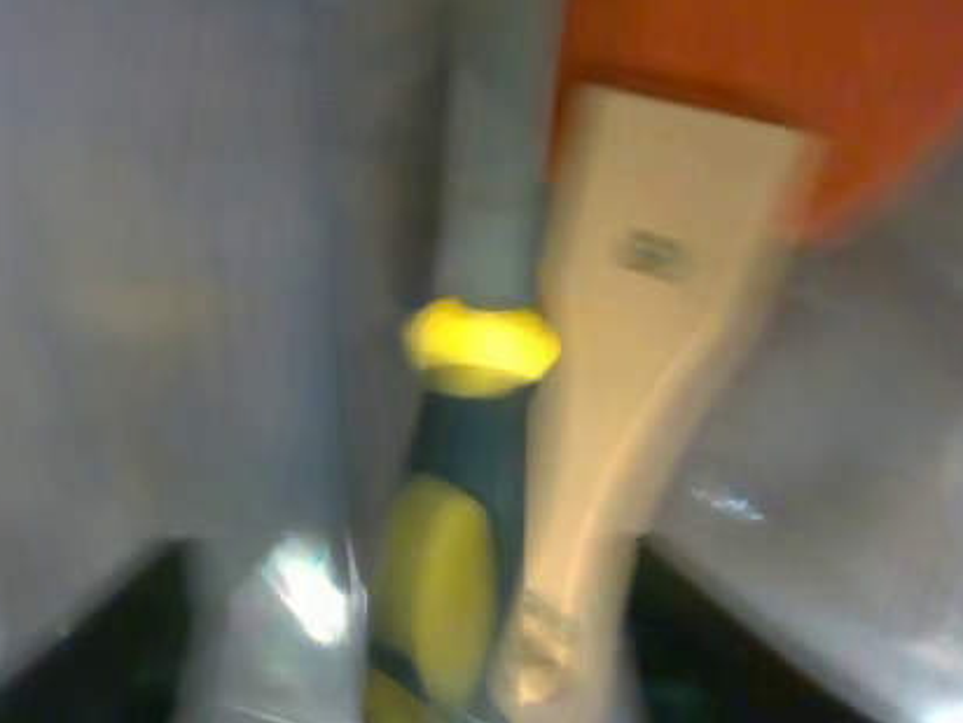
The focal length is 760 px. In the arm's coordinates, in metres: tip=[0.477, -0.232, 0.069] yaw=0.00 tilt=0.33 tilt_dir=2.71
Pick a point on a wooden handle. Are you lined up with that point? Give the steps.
Wooden handle: at (657, 328)
Going straight down, the gripper lands at: (493, 406)
Gap right in the picture ≈ 0.027 m
Gap up in the picture ≈ 0.016 m
Picture right, in the arm's axes = (cos(yaw), sin(yaw)) = (cos(0.00), sin(0.00)) = (1.000, 0.000)
Picture up, in the arm's axes = (-sin(yaw), cos(yaw)) = (0.000, 1.000)
Move = gap right * picture right + gap up * picture up = 0.027 * (1.000, 0.000) + 0.016 * (0.000, 1.000) = (0.027, 0.016) m
Goal = tip + move = (0.477, -0.232) + (0.027, 0.016) = (0.504, -0.216) m
Length of the move = sqrt(0.027^2 + 0.016^2) = 0.031 m
Lined up (within 0.02 m)? 0.031 >= 0.02, so no
